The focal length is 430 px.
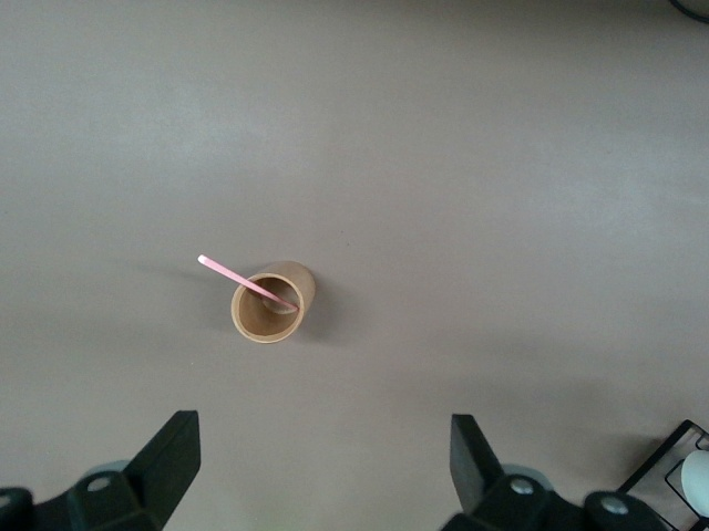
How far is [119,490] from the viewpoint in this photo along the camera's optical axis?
10.4 centimetres

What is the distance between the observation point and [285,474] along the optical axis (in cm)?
64.7

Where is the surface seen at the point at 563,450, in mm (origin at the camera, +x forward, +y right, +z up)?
(635, 308, -275)

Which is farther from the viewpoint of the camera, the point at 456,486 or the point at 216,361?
the point at 216,361

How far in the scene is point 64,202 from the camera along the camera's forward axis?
1.950 ft

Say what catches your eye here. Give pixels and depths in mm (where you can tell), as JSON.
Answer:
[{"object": "orange-brown cup", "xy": [271, 304]}, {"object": "pinkish-red chopstick", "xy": [246, 282], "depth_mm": 461}]

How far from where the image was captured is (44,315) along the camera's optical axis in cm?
61.8

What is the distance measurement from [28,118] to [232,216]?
0.305 m

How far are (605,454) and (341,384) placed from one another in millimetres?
409

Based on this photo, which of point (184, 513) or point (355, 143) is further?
point (184, 513)

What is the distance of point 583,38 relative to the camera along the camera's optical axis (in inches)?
21.79

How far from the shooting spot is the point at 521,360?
616 millimetres

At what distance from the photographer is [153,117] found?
0.576 meters

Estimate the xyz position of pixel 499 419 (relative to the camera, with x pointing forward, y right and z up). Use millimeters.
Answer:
(630, 209, -226)

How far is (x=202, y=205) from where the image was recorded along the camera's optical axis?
1.943 feet

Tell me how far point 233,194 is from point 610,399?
61.9 cm

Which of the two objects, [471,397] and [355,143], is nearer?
[355,143]

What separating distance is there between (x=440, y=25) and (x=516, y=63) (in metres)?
0.112
